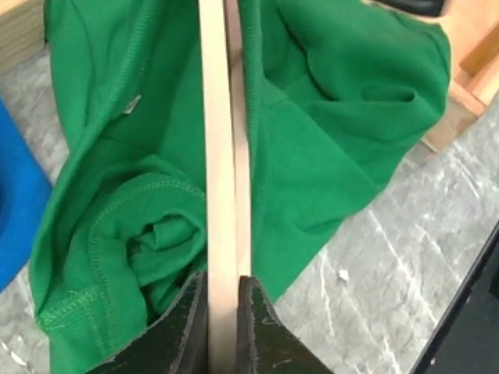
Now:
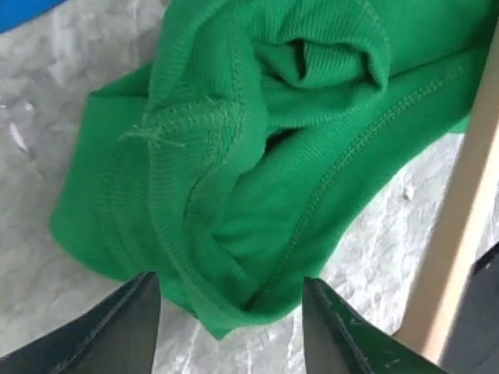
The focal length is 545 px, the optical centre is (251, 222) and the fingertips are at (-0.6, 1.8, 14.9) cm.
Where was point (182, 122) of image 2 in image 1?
[59, 313]
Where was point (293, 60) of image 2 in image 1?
[152, 236]
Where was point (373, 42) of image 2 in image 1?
[182, 205]
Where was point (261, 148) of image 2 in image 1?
[140, 300]
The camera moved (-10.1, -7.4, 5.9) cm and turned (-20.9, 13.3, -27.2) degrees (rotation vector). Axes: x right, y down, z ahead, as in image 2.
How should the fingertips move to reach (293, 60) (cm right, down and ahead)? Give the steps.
Match in image 1: (152, 236)
Lens distortion: small
Without the rotation = (152, 236) rotated by (20.9, -13.3, 27.2) degrees = (60, -59)
Disparity in x = 60 - 293 = -233 px
Pixels from centre = 60 - 251 = -191 px
Depth = (focal length × move right - pixels from centre × move ahead) / disparity = (545 × (-10.1) - (-191) × 5.9) / (-233) = (-5504.5 - (-1126.9)) / (-233) = -4377.6 / (-233) = 18.8 cm
Right of the camera = (x - centre x) × depth / focal length = (293 - 251) × 18.8 / 545 = 1.4 cm
Down from the camera = (y - centre y) × depth / focal length = (60 - 222) × 18.8 / 545 = -5.6 cm
Offset = (right, down, depth) - fingertips = (1.4, -5.6, 18.8) - (-0.6, 1.8, 14.9) = (2.0, -7.4, 3.9) cm
Is that point where the fingertips would close? no
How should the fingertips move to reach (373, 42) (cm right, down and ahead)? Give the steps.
Match in image 1: (182, 205)
Lens distortion: small
Without the rotation = (182, 205) rotated by (20.9, -13.3, 27.2) degrees = (107, -75)
Disparity in x = 107 - 373 = -266 px
Pixels from centre = 107 - 251 = -144 px
Depth = (focal length × move right - pixels from centre × move ahead) / disparity = (545 × (-10.1) - (-144) × 5.9) / (-266) = (-5504.5 - (-849.6)) / (-266) = -4654.9 / (-266) = 17.5 cm
Right of the camera = (x - centre x) × depth / focal length = (373 - 251) × 17.5 / 545 = 3.9 cm
Down from the camera = (y - centre y) × depth / focal length = (42 - 222) × 17.5 / 545 = -5.8 cm
Offset = (right, down, depth) - fingertips = (3.9, -5.8, 17.5) - (-0.6, 1.8, 14.9) = (4.5, -7.6, 2.6) cm
Is that point where the fingertips would close? no
